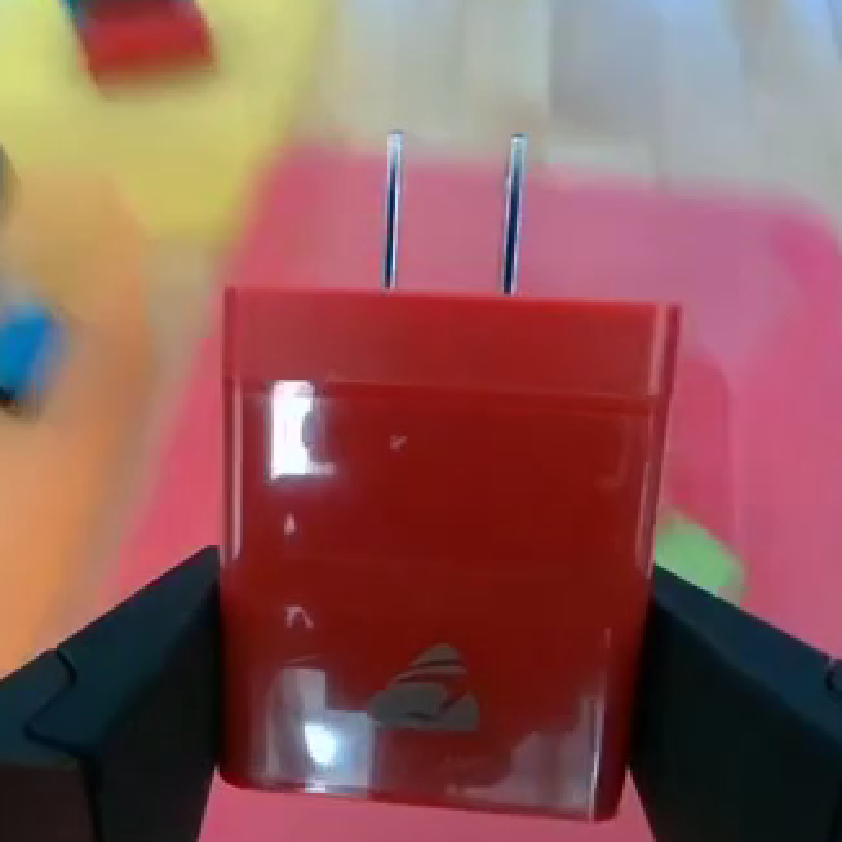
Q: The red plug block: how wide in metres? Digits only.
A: 0.044
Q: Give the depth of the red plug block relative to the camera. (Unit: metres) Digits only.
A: 0.084
